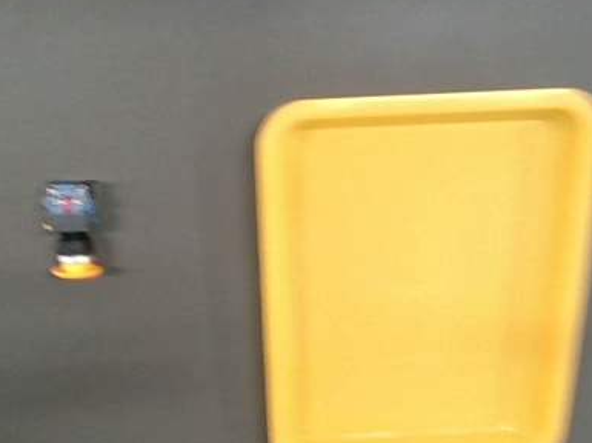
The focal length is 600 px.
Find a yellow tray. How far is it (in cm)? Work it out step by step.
Location: (429, 222)
Endpoints: (262, 291), (587, 276)
Size in pixels = √((587 − 262)² + (291 − 276)²) = 325 px
True size ≈ 27.0 cm
Distance from the camera = focal length × true size ÷ size in pixels = 600 × 27.0 ÷ 325 = 49.8 cm
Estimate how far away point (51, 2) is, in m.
0.450
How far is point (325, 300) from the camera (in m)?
0.524
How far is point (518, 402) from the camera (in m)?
0.559
